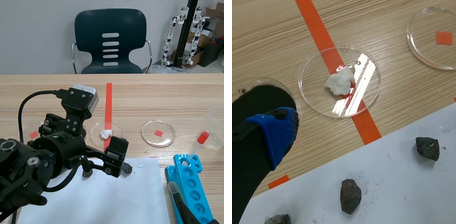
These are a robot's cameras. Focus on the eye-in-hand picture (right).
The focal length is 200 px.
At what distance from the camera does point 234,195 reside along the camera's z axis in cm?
7.2

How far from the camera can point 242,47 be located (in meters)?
0.25

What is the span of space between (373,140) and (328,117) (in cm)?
5.4

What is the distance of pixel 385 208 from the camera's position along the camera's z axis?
0.18 meters

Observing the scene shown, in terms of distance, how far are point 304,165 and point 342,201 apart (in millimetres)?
53

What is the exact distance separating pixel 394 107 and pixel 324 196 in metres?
0.12

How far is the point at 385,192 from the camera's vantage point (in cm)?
18.7

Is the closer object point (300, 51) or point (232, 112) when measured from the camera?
point (232, 112)

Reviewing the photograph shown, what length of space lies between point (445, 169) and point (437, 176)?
11 mm

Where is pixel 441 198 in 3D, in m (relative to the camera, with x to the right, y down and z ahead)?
(0.094, 0.084, 0.184)

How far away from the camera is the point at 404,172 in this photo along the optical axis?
0.633ft

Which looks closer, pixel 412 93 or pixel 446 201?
pixel 446 201

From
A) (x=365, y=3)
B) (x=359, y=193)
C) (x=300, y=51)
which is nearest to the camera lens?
(x=359, y=193)

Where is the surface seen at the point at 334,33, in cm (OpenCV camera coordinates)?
(-1.2, -9.9, 25.1)

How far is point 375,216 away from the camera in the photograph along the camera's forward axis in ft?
0.59

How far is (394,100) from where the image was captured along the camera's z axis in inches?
8.63

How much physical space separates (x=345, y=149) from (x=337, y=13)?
0.18 meters

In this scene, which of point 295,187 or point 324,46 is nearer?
point 295,187

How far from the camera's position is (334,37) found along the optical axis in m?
0.25

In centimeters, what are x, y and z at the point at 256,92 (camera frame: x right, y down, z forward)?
(-9.5, -2.1, 22.3)

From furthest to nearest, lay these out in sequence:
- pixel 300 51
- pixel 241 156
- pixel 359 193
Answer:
pixel 300 51 → pixel 359 193 → pixel 241 156

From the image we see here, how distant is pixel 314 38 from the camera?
24.9cm

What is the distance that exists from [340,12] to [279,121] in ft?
0.71
